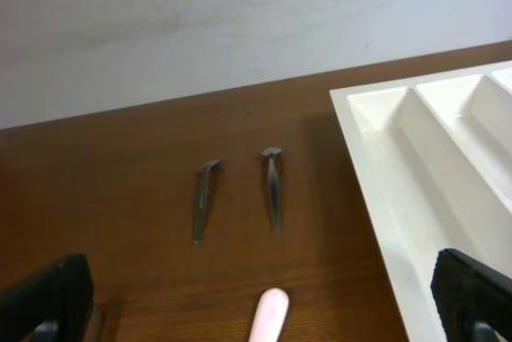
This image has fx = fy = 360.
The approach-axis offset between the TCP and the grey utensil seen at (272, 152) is thirty-one centimetres.
